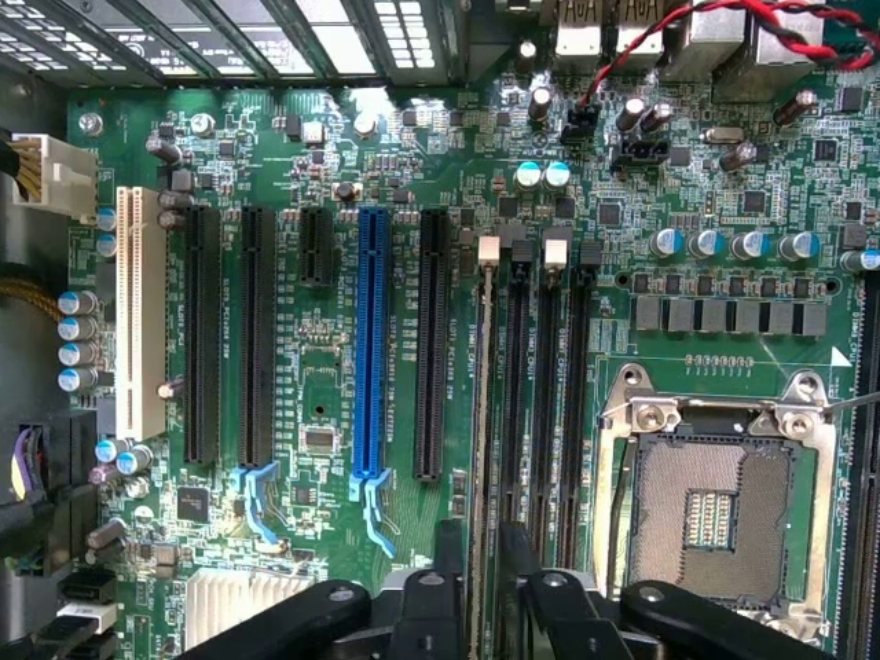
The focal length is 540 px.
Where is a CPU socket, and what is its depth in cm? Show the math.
Pixel: (715, 508)
Endpoints: (596, 490), (829, 506)
Size in pixels = √((829 - 596)² + (506 - 490)²) = 234 px
Actual size ≈ 7.6 cm
Distance from the camera = focal length · actual size / size in pixels = 540 · 7.6 / 234 = 17.5 cm
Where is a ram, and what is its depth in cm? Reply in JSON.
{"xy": [486, 384], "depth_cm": 18.2}
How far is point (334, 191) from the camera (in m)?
0.187
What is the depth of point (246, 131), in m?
0.189
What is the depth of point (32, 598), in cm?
19.7
